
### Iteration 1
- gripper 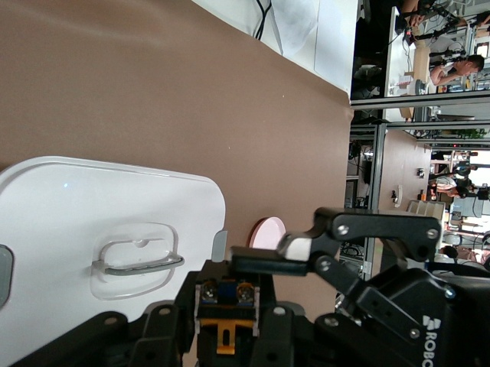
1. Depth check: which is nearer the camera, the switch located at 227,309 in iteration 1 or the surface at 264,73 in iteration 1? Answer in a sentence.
It's the switch located at 227,309 in iteration 1.

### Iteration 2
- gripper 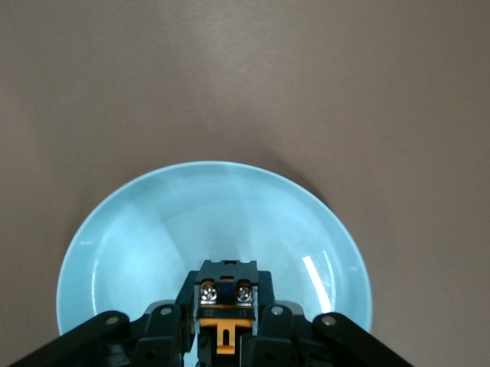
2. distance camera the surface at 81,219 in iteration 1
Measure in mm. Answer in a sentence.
That's 318 mm.
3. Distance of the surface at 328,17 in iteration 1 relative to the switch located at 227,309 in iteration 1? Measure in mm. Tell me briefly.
Roughly 1221 mm.

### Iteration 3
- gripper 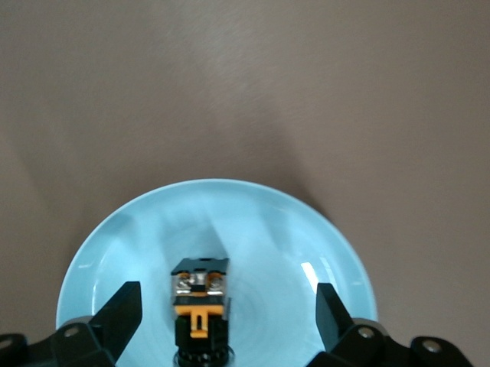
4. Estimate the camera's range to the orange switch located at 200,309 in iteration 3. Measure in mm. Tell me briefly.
152 mm or so.
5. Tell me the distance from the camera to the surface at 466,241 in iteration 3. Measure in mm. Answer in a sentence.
The camera is 187 mm from the surface at 466,241 in iteration 3.
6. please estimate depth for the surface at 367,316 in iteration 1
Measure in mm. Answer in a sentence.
That's 131 mm.
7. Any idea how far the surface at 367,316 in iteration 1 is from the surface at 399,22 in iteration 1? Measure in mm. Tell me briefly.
Close to 2248 mm.
